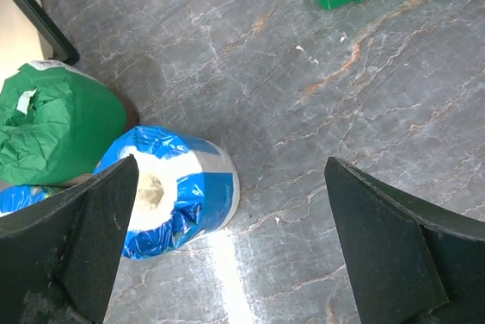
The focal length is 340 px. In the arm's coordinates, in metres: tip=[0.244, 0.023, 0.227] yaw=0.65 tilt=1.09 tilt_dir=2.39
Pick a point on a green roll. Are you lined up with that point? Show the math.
Green roll: at (56, 121)
Going straight down, the gripper lands at: (296, 177)
Offset right in the picture ≈ -0.199 m
Offset up in the picture ≈ 0.050 m
Picture right, in the arm's axes = (cos(yaw), sin(yaw)) = (cos(0.65), sin(0.65)) = (0.796, 0.605)
Picture up, in the arm's axes = (-sin(yaw), cos(yaw)) = (-0.605, 0.796)
Move = offset right · picture right + offset up · picture up = -0.199 · (0.796, 0.605) + 0.050 · (-0.605, 0.796) = (-0.189, -0.081) m
Target = tip + move = (0.244, 0.023) + (-0.189, -0.081) = (0.055, -0.058) m
Length of the move = √((-0.189)² + (-0.081)²) = 0.206 m
Lined up (within 0.02 m)? 0.206 ≥ 0.02, so no
